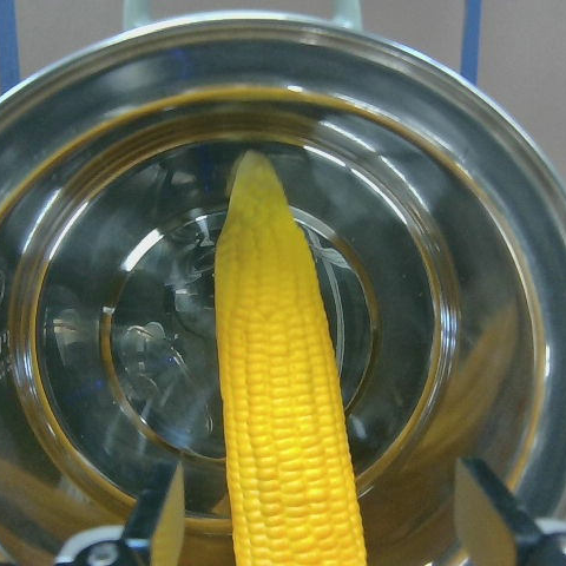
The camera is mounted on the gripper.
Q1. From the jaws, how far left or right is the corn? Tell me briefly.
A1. For the corn: 1.1cm left.

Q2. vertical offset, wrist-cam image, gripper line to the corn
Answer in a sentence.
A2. Nudge it 2.6cm up.

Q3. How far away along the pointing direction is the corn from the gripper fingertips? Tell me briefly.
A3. Roughly 4.7cm ahead of the tips.

